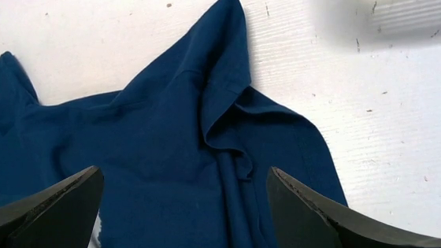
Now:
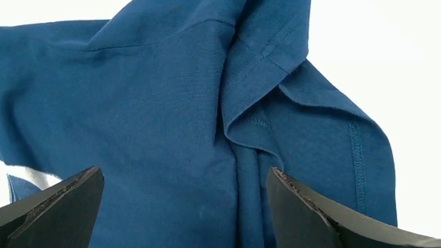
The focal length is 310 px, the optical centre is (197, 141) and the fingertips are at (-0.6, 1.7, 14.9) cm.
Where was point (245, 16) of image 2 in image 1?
[209, 69]
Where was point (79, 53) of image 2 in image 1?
[104, 112]
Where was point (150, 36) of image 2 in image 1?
[151, 94]
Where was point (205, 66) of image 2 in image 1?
[185, 101]
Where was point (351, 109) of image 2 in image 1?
[286, 111]
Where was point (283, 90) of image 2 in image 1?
[241, 107]
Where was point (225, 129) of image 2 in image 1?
[205, 138]
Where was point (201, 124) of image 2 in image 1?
[189, 141]
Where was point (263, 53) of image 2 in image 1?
[222, 87]
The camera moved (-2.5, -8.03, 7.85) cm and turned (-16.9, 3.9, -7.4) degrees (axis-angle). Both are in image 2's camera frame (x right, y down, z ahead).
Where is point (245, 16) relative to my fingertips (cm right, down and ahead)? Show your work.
Match in image 1: (209, 69)
Lens distortion: small
Without the rotation = (209, 69) rotated by (16.9, -3.9, 7.4) degrees = (205, -36)
Disparity in y = -36 − 16 = -52 px
Pixels from centre = -36 − 141 = -177 px
Depth = (focal length × move down − pixels from centre × move ahead) ÷ disparity = (310 × (-8.03) − (-177) × 7.85) ÷ (-52) = (-2489.3 − (-1389.45)) ÷ (-52) = -1099.85 ÷ (-52) = 21.2 cm
Right of the camera ≈ 3.3 cm
Down from the camera ≈ -8.7 cm
From the fingertips = (right, down, depth) − fingertips = (3.3, -8.7, 21.2) − (-0.6, 1.7, 14.9) = (3.9, -10.4, 6.3) cm
Between the fingers? no
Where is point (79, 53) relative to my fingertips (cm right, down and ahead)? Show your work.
Match in image 1: (104, 112)
Lens distortion: small
Without the rotation = (104, 112) rotated by (16.9, -3.9, 7.4) degrees = (83, -3)
Disparity in y = -3 − 53 = -56 px
Pixels from centre = -3 − 141 = -144 px
Depth = (focal length × move down − pixels from centre × move ahead) ÷ disparity = (310 × (-8.03) − (-144) × 7.85) ÷ (-56) = (-2489.3 − (-1130.4)) ÷ (-56) = -1358.9 ÷ (-56) = 24.3 cm
Right of the camera = (x − centre x) × depth ÷ focal length = (79 − 197) × 24.3 ÷ 310 = -9.2 cm
Down from the camera = (y − centre y) × depth ÷ focal length = (53 − 141) × 24.3 ÷ 310 = -6.9 cm
From the fingertips = (right, down, depth) − fingertips = (-9.2, -6.9, 24.3) − (-0.6, 1.7, 14.9) = (-8.6, -8.6, 9.4) cm
Between the fingers? no
